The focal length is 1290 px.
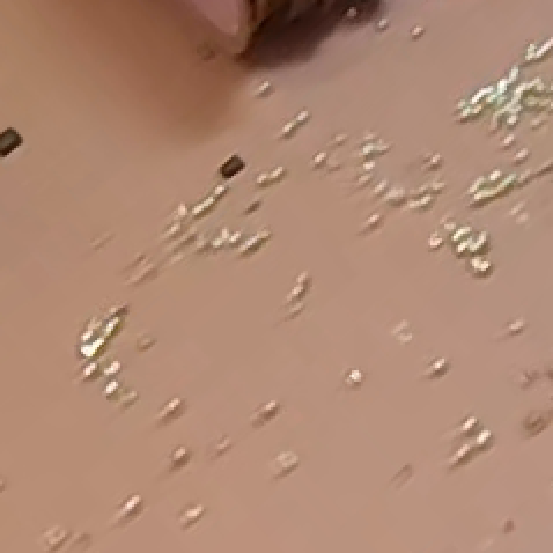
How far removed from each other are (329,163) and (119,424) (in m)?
0.115

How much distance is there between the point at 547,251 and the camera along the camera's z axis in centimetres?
38.2

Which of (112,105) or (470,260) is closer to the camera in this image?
(470,260)

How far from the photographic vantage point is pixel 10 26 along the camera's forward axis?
46.9 cm

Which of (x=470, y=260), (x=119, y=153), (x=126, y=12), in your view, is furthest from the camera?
(x=126, y=12)

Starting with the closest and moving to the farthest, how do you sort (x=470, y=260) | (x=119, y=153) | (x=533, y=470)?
(x=533, y=470), (x=470, y=260), (x=119, y=153)

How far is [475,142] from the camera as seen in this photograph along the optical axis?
1.363ft

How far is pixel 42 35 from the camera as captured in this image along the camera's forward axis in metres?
0.464

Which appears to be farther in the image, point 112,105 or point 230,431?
point 112,105

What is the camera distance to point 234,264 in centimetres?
38.3

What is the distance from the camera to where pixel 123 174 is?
41.4cm

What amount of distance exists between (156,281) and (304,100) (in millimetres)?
90

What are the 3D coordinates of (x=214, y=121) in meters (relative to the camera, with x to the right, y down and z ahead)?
(-0.021, -0.052, 0.429)

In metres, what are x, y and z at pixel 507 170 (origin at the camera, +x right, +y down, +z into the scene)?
(0.073, -0.034, 0.406)

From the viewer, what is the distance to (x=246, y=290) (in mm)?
376

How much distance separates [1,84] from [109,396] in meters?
0.145

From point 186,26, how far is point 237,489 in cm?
19.5

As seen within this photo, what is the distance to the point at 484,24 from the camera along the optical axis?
1.502 ft

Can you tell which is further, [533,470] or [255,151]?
[255,151]

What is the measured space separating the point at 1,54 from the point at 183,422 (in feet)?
0.582

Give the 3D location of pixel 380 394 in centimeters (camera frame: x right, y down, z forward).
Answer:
(2.8, 3.2, 34.9)

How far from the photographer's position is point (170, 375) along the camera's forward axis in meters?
0.355

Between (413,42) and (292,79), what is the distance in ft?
0.157
